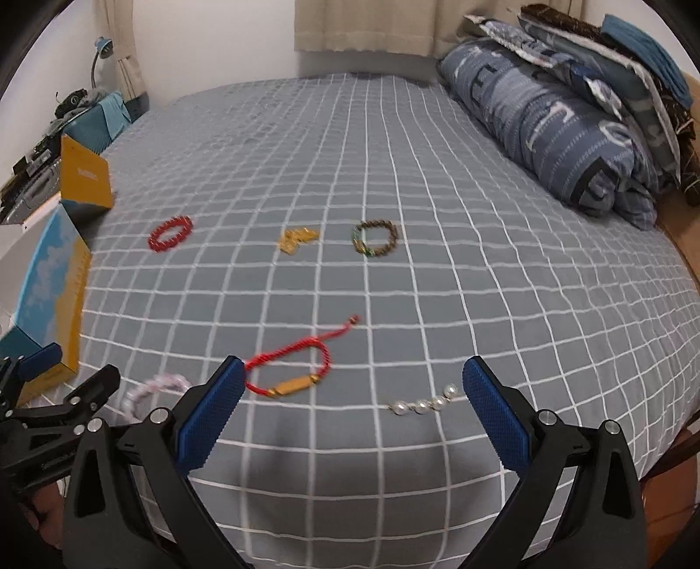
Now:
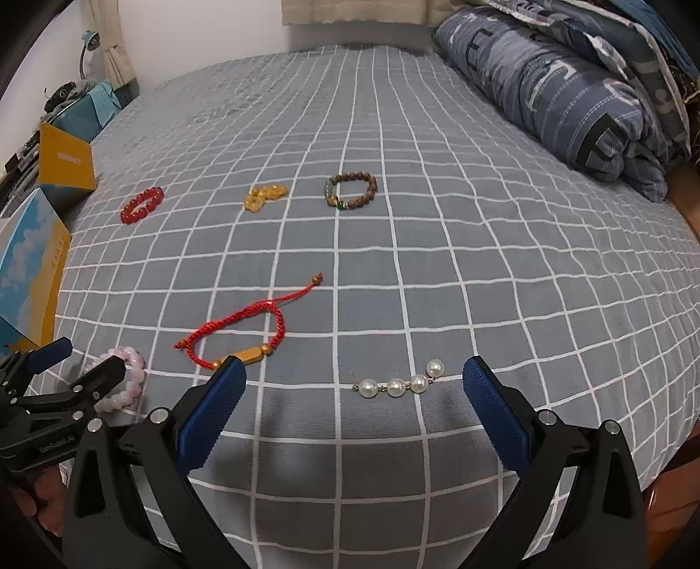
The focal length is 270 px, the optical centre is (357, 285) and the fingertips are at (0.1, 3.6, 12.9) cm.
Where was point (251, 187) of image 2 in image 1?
[283, 227]
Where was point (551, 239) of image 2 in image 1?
[545, 280]
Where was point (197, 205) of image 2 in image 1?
[231, 241]
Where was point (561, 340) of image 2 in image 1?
[550, 367]
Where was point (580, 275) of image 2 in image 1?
[568, 311]
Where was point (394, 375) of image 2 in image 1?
[419, 397]
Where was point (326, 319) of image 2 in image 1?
[363, 353]
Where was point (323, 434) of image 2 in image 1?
[367, 444]
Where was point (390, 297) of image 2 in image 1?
[413, 335]
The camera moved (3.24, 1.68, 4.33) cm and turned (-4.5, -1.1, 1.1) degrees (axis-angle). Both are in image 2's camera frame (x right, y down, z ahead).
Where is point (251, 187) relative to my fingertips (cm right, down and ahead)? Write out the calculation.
Same point in image 1: (283, 227)
Lens distortion: too large to triangulate
Depth ≈ 27.9 cm
Right of the camera ≈ -12.3 cm
Down from the camera ≈ -11.3 cm
Offset = (right, down, depth) − fingertips = (-12.3, -11.3, 27.9) − (0.1, 3.6, 12.9) = (-12.4, -14.9, 15.0) cm
Between the fingers? no
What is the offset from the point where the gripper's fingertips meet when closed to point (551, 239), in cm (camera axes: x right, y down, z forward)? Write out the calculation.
Same point in image 1: (545, 280)
Lens distortion: too large to triangulate
Depth ≈ 22.9 cm
Right of the camera ≈ 20.5 cm
Down from the camera ≈ -4.8 cm
Offset = (right, down, depth) − fingertips = (20.5, -4.8, 22.9) − (0.1, 3.6, 12.9) = (20.4, -8.4, 10.0) cm
Between the fingers? no
